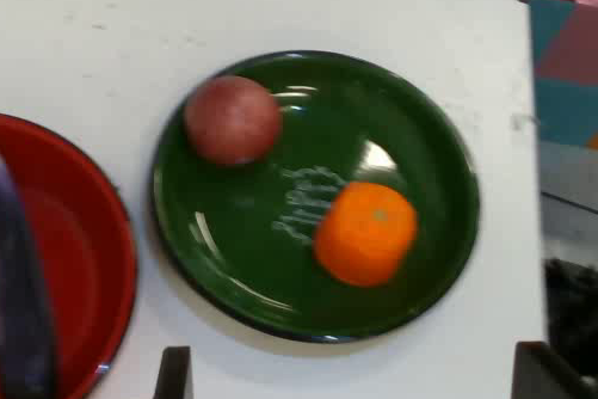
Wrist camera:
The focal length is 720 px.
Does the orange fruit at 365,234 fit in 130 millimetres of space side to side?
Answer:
yes
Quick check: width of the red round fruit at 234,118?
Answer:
Around 67 millimetres, I'd say.
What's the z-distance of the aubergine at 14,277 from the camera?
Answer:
I'd say 447 millimetres.
